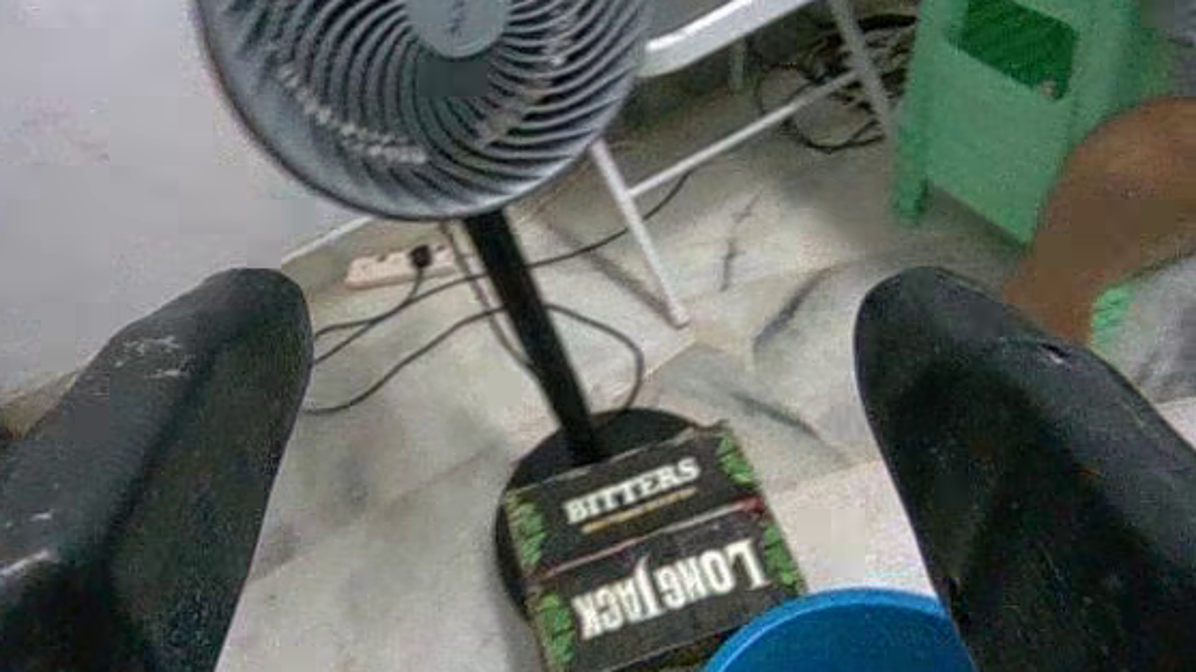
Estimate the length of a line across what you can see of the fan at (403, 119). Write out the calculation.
Actual size ≈ 21.4 cm
Endpoints: (250, 131), (620, 103)
Size in the image = √((620 - 250)² + (131 - 103)²) = 371 px
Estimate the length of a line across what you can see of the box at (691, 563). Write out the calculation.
Actual size ≈ 23.0 cm
Endpoints: (528, 619), (780, 533)
Size in the image = √((780 - 528)² + (619 - 533)²) = 266 px
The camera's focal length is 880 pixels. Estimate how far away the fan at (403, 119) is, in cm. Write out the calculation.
Distance = focal length × actual size / size in the image = 880 × 21.4 / 371 = 50.8 cm
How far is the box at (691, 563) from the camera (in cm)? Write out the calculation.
Distance = focal length × actual size / size in the image = 880 × 23.0 / 266 = 76.1 cm
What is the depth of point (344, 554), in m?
1.027
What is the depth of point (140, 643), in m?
0.063
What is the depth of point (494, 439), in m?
1.088
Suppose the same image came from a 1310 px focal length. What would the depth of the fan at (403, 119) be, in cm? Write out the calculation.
Distance = focal length × actual size / size in the image = 1310 × 21.4 / 371 = 75.6 cm
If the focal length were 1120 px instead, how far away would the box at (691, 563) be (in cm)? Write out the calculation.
Distance = focal length × actual size / size in the image = 1120 × 23.0 / 266 = 96.8 cm
